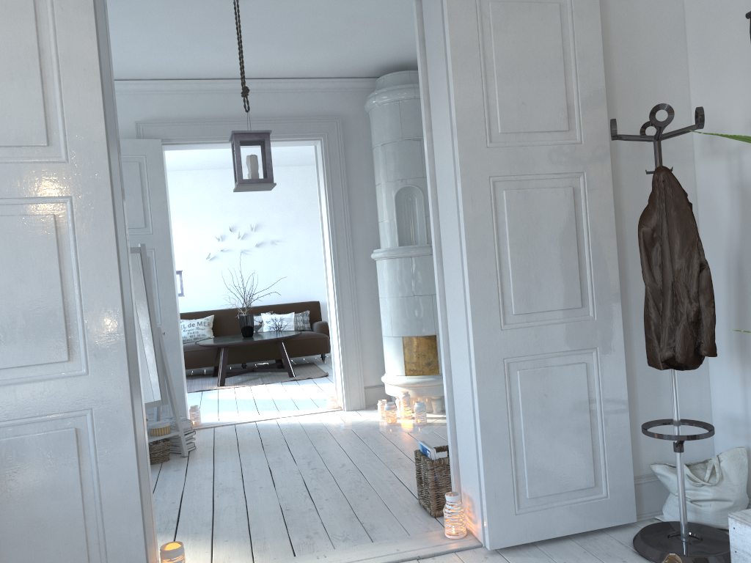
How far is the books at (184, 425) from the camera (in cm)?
464.1
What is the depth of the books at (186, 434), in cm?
464.4
